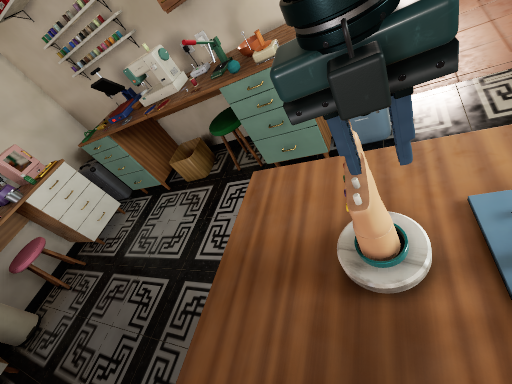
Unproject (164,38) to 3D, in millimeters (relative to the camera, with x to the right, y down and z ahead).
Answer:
(-667, -1120, 1879)

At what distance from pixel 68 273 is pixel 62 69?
6.365 ft

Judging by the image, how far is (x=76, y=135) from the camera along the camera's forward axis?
2.888 m

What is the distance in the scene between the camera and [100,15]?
1837 millimetres

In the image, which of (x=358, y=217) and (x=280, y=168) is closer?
(x=358, y=217)

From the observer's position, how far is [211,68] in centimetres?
176.5

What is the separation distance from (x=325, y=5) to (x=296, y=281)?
0.400m

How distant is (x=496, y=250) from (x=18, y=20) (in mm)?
3193

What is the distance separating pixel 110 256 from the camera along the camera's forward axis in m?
2.361

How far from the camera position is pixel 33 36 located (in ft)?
7.115

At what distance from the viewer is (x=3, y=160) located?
211.0cm

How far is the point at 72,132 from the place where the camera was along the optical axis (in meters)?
2.858

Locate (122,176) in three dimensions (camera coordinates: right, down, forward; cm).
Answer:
(-133.5, -15.5, 257.6)

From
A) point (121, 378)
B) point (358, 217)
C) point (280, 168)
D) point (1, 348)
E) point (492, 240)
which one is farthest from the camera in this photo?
point (1, 348)

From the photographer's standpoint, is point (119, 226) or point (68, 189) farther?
point (119, 226)

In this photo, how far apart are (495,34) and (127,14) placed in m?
2.556

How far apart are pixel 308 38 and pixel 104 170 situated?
9.803 feet

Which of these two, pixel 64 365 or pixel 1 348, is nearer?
pixel 64 365

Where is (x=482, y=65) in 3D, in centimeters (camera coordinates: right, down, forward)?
(144.8, -80.9, 164.7)

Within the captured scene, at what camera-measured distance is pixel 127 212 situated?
9.085 feet

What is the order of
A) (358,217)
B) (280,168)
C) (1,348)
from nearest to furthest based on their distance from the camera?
(358,217) → (280,168) → (1,348)

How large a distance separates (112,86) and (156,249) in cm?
134.4

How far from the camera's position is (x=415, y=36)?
0.149 meters
